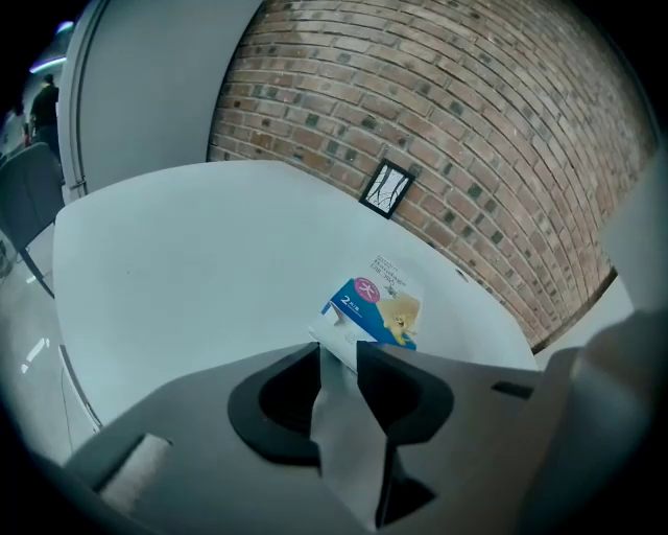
Prompt: Determine whether the spot at (453, 223) or the spot at (272, 322) is closer to the camera.
Response: the spot at (272, 322)

Prompt: From the camera, how far is the spot at (462, 284)? I need it in meters.
Response: 0.394 m

Prompt: Note to self: check how much farther the spot at (418, 221) is from the camera than the spot at (256, 245). I need it in meters.
Response: 0.314 m

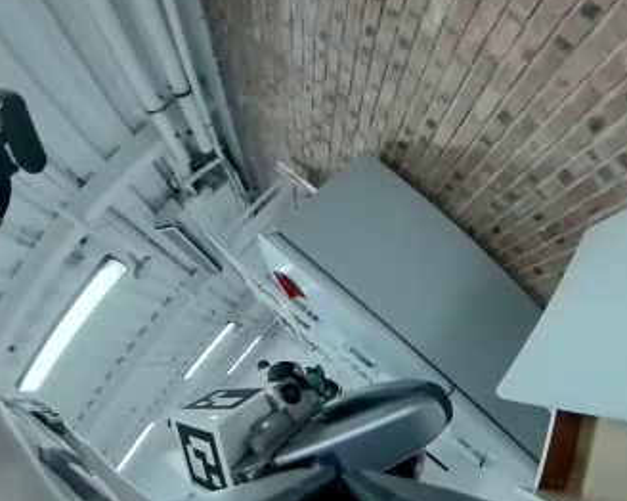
Prompt: Determine whether the spot at (274, 207) or the spot at (148, 301) is closer to the camera.
Response: the spot at (274, 207)

Prompt: From the camera, how far is the spot at (402, 217)? I need it in meters.
Response: 1.075 m

Prompt: Note to self: check how much farther the spot at (169, 194) is from the camera than the spot at (528, 247). I need it in meters.
Response: 1.550 m

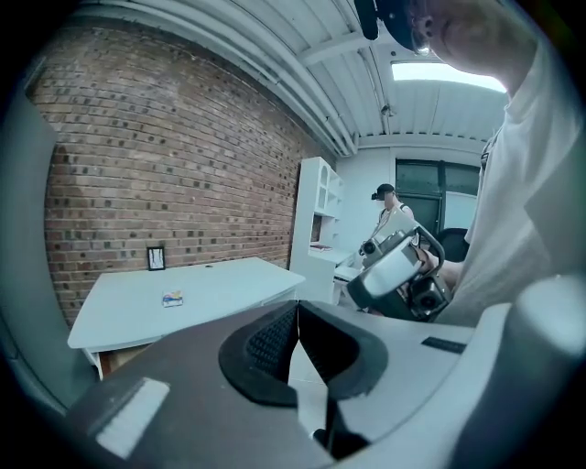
Prompt: Determine whether the spot at (208, 145) or the spot at (233, 175) is closer to the camera.
Response: the spot at (208, 145)

Prompt: From the camera, how far is the spot at (216, 276)? I need it in meters.
Response: 0.808 m

Prompt: Note to self: check how much farther the spot at (250, 196) is from the camera than the spot at (270, 314). I need it in meters.
Response: 1.153 m

